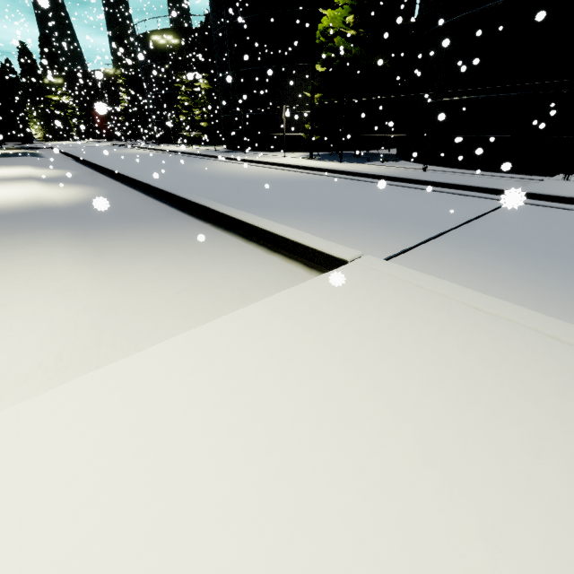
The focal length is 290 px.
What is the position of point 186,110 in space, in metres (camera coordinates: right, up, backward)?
(-12.25, 21.40, -34.84)

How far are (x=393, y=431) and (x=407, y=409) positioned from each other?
0.22 m

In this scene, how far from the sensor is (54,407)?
2020 mm

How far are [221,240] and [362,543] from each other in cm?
581

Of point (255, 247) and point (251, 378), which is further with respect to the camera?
point (255, 247)

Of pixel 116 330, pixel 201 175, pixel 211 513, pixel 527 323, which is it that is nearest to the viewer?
pixel 211 513

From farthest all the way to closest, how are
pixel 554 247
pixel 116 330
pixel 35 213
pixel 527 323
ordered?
pixel 35 213 > pixel 554 247 > pixel 116 330 > pixel 527 323

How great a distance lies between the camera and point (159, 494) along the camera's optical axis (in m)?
1.53

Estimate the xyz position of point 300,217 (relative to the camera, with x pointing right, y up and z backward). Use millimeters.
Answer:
(326, 1743, -7195)

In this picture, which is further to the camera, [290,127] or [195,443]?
[290,127]

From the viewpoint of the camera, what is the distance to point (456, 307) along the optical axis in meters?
3.06

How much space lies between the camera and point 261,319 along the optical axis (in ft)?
9.57

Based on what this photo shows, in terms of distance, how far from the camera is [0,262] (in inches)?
186

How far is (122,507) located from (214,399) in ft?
2.44

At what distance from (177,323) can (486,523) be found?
10.9ft

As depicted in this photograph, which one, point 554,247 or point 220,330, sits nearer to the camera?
point 220,330

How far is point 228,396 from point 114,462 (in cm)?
75

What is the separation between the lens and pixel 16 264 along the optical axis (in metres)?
4.62

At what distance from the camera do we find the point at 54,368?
277 cm

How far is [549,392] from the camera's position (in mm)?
2070

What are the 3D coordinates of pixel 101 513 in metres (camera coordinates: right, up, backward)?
(-0.94, -1.15, -1.46)

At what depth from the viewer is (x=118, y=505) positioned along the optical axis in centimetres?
149

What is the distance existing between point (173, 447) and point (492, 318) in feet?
10.0
